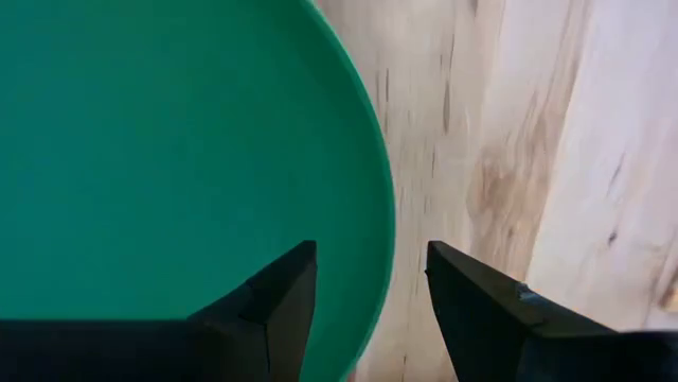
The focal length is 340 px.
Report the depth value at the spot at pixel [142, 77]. roughly 14.3 centimetres
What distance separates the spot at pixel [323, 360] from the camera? roughly 17.5 centimetres
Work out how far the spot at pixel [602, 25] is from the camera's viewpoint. roughly 16.3 centimetres
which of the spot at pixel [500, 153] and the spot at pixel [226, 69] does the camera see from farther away the spot at pixel [500, 153]
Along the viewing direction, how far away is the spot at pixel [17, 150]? roughly 14.9 centimetres
